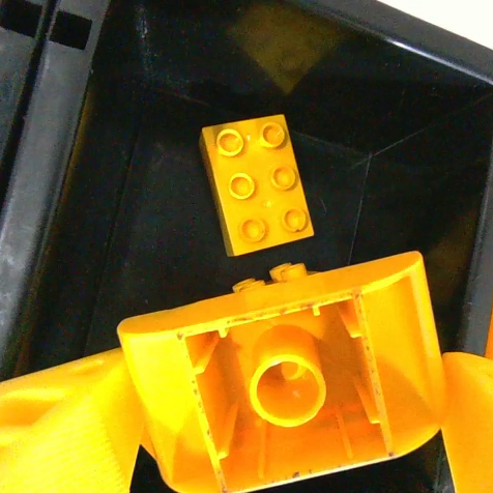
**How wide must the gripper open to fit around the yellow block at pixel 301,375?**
It measures about 40mm.

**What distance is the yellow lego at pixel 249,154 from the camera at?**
Close to 147mm.

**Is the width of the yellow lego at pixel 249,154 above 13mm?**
Yes

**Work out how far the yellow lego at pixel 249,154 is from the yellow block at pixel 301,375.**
Somewhere around 86mm.

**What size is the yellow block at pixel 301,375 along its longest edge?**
Somewhere around 61mm.

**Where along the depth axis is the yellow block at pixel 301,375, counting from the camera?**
The camera is 90mm from the yellow block at pixel 301,375.

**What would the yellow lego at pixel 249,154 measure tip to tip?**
It's about 46mm long.

